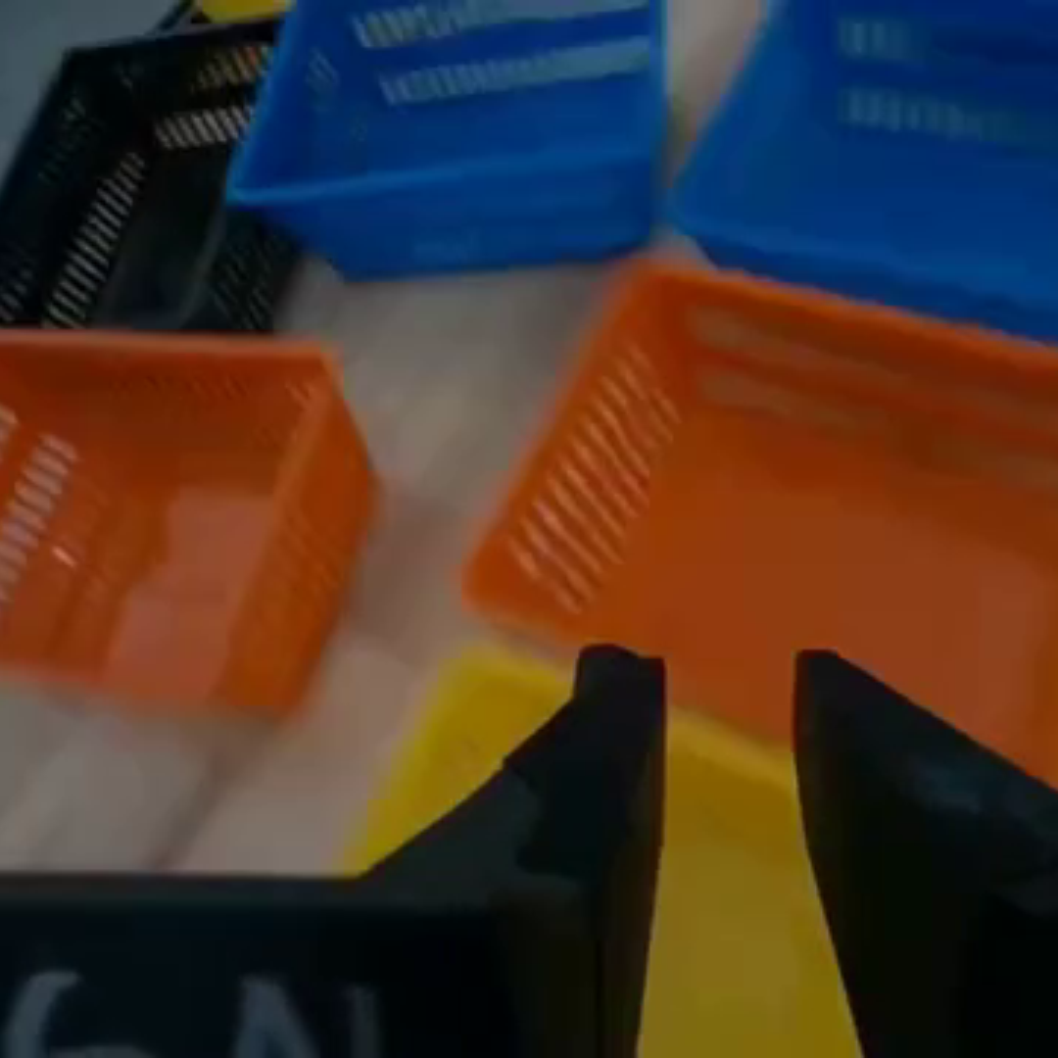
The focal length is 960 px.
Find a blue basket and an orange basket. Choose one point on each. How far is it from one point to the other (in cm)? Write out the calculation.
Blue basket: at (424, 145), depth ≈ 40.4 cm
Orange basket: at (110, 539), depth ≈ 34.4 cm
Offset across the image ≈ 19.5 cm
Depth offset = 40.4 - 34.4 = 6.0 cm
Distance = √(offset across the image² + depth offset²) = √(19.5² + 6.0²) = 20.4 cm
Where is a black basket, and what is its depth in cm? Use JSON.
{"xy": [116, 248], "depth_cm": 41.7}
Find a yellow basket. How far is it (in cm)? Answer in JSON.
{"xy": [745, 997], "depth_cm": 23.5}
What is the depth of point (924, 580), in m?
0.272
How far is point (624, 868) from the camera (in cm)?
6.8
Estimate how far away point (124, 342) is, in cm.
30.3
